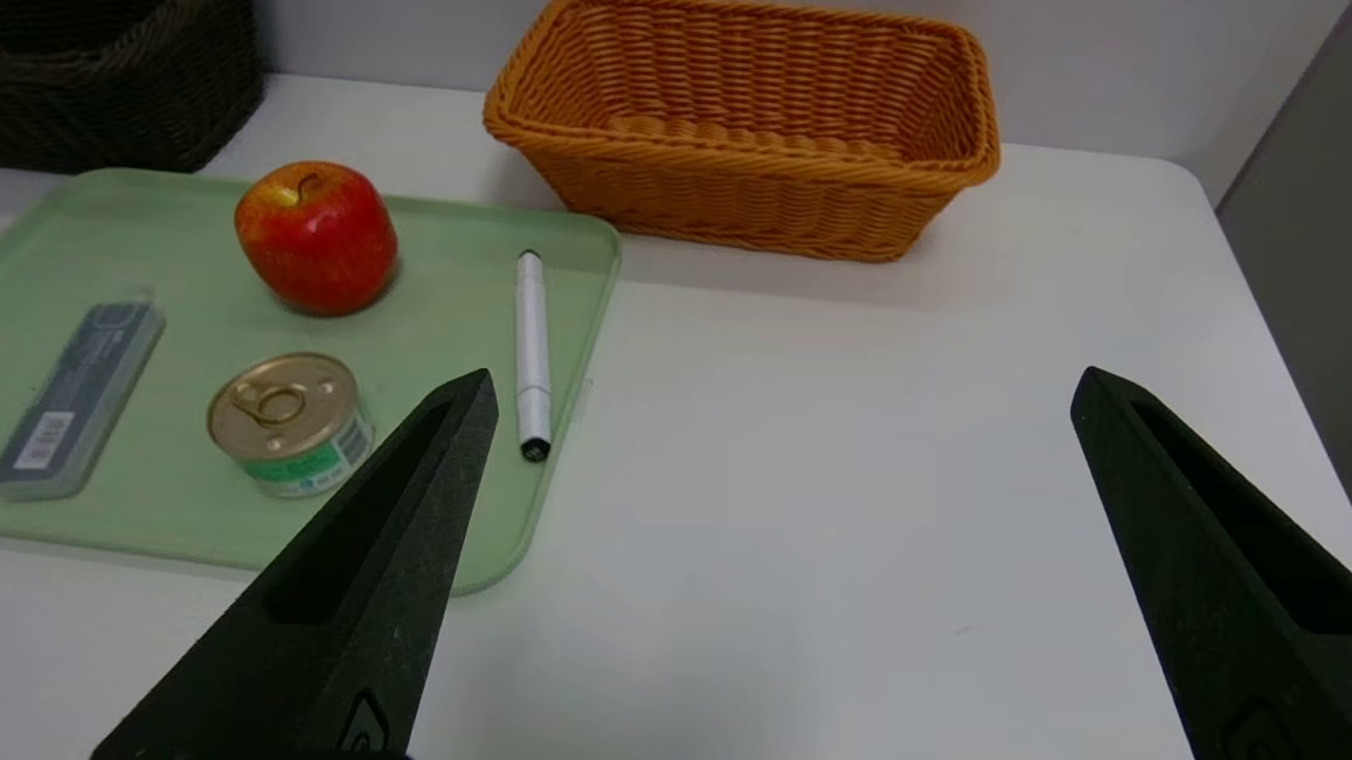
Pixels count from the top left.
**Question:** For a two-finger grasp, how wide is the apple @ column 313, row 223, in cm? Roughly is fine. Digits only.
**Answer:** 7

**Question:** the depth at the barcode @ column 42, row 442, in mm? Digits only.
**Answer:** 359

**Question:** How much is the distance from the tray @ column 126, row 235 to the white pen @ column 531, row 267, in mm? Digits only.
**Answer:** 266

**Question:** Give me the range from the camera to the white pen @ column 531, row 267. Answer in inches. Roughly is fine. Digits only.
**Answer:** 18

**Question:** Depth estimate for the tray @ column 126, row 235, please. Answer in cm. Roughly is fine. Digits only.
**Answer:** 47

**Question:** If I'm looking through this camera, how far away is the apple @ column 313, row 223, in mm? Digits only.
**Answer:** 388

